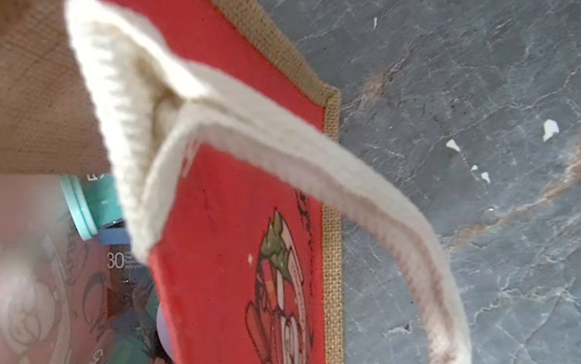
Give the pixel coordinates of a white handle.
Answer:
(351,187)

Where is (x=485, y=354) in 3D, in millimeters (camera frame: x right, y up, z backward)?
(111, -95, -279)

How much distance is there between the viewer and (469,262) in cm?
28.5

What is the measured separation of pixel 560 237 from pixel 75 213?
27.1cm

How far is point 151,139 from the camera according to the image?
67 millimetres

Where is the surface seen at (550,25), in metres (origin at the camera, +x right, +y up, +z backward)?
(0.140, 0.079, -0.289)

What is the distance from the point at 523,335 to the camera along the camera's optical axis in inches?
10.88

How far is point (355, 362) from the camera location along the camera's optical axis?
0.952 ft

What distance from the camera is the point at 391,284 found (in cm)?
29.1

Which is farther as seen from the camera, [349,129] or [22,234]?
[349,129]

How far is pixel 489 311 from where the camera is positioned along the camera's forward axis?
0.281 m

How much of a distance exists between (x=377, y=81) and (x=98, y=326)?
226 mm

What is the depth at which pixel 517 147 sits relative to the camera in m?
0.286

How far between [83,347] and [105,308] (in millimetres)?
30

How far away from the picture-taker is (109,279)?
0.886 ft

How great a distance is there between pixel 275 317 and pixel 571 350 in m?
0.199

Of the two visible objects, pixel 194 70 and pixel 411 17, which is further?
pixel 411 17

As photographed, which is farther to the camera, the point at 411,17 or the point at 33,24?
the point at 411,17
